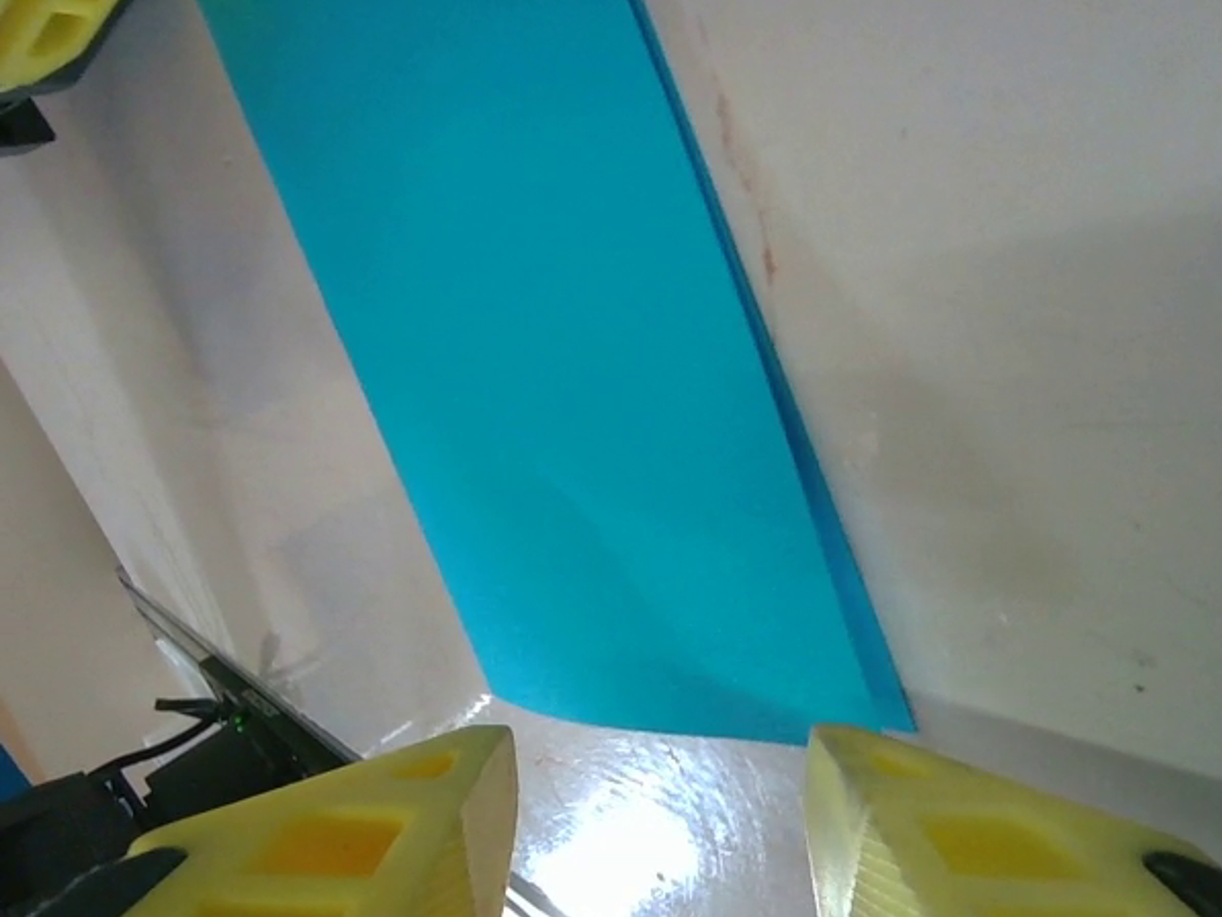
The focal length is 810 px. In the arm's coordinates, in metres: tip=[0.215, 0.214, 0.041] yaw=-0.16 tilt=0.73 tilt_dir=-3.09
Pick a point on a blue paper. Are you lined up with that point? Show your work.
Blue paper: pixel (488, 181)
Where the gripper would land if lowered vertically: (804, 625)
Offset right in the picture ~ -0.060 m
Offset up in the picture ~ 0.050 m
Picture right, in the arm's axes = (cos(yaw), sin(yaw)) = (cos(-0.16), sin(-0.16)) = (0.987, -0.159)
Picture up, in the arm's axes = (-sin(yaw), cos(yaw)) = (0.159, 0.987)
Move = offset right * picture right + offset up * picture up = -0.060 * (0.987, -0.159) + 0.050 * (0.159, 0.987) = (-0.051, 0.059) m
New position = tip + move = (0.215, 0.214) + (-0.051, 0.059) = (0.164, 0.273) m
Distance to move = sqrt((-0.051)**2 + 0.059**2) = 0.078 m
Lined up (within 0.02 m)? 0.078 >= 0.02, so no
